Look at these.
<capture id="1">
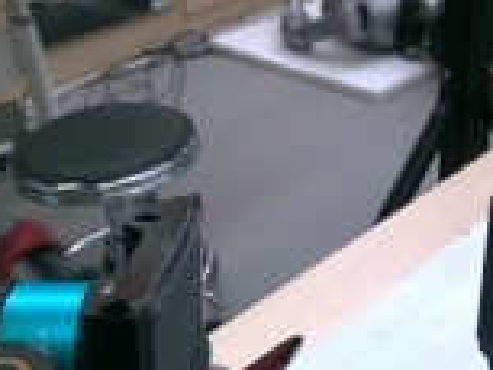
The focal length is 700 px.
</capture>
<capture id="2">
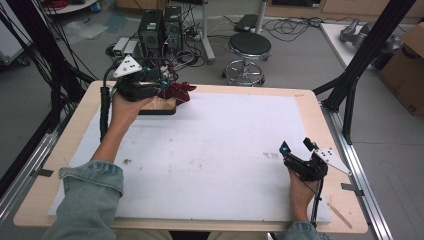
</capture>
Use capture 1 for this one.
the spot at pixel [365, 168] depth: 1.84 m
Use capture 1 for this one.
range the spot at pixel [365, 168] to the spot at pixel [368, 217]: 0.23 m
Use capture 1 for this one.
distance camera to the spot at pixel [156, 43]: 2.80 m
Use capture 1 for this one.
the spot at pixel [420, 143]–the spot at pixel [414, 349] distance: 1.13 m
